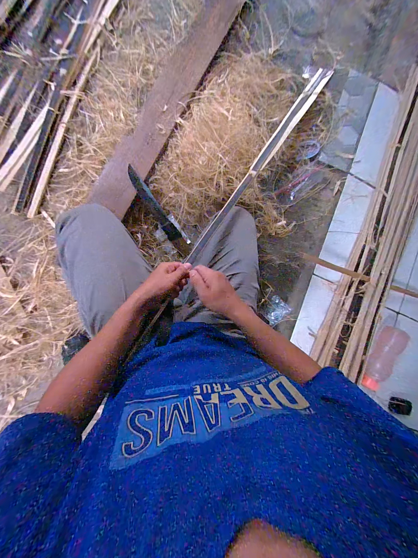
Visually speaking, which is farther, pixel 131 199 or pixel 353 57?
pixel 353 57

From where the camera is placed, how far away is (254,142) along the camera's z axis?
0.67m

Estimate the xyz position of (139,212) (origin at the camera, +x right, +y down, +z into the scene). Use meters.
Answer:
(-0.207, -0.196, 0.605)

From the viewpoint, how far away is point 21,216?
0.59 meters

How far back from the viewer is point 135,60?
63.6 cm

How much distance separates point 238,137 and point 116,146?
1.198ft

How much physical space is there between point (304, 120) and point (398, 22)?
569mm

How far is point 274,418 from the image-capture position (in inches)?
9.54

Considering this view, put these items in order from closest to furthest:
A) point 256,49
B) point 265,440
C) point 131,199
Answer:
point 265,440 → point 131,199 → point 256,49

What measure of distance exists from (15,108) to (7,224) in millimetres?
331

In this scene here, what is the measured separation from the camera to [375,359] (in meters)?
0.70

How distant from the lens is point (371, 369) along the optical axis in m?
0.71

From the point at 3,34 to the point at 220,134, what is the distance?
0.66 m

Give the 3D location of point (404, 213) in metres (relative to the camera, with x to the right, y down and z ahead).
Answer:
(0.681, -0.229, 0.711)

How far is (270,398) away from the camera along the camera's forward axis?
276mm

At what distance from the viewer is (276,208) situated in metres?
0.71

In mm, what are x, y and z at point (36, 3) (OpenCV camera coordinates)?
(-490, -782, 579)

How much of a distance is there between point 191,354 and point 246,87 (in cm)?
86.1

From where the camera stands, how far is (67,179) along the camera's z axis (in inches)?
24.06

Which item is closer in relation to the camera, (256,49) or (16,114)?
(16,114)

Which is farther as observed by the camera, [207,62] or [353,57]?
[353,57]

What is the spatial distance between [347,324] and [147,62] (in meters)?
1.05

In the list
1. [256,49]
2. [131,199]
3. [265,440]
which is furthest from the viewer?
[256,49]
